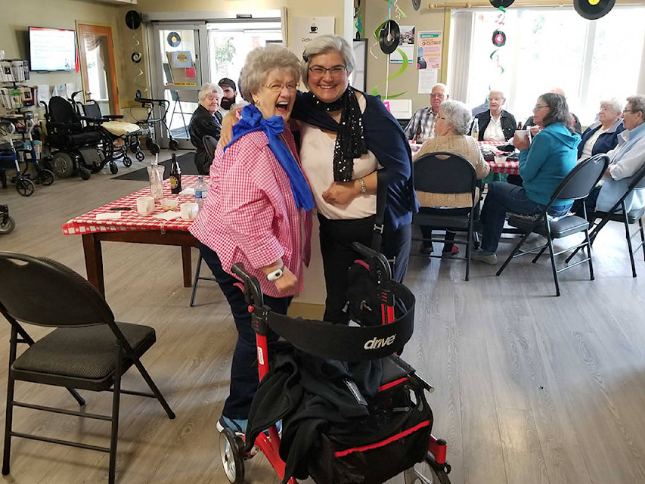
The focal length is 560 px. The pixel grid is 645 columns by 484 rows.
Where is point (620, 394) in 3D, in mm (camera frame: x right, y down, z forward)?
(1288, 659, 2443)

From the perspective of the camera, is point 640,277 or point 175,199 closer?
point 175,199

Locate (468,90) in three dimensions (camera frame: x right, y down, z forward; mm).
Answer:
(1956, -2032, 7563)

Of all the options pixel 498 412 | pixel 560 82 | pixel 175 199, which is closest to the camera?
pixel 498 412

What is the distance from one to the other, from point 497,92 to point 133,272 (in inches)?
154

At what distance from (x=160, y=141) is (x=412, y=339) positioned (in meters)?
7.83

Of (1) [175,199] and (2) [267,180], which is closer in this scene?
(2) [267,180]

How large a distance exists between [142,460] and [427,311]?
5.93 ft

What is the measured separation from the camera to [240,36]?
30.1ft

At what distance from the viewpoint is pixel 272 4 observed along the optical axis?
8.53 metres

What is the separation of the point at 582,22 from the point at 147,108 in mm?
6640

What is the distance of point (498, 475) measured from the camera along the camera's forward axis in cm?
196

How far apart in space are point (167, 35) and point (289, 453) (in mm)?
9123

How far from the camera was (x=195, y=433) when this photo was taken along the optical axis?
2.17 meters

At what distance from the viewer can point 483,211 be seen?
162 inches

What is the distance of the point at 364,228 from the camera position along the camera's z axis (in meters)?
2.07

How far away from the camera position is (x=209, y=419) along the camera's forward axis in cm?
226

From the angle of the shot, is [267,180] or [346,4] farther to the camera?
[346,4]

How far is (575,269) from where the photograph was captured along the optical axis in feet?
13.0

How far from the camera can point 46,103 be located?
771 centimetres

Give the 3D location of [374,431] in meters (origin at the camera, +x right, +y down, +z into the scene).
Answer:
(0.13, 0.47, 1.41)

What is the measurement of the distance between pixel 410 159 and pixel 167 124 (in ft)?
27.6

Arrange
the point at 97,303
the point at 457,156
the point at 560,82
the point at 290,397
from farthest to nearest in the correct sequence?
the point at 560,82 > the point at 457,156 > the point at 97,303 > the point at 290,397
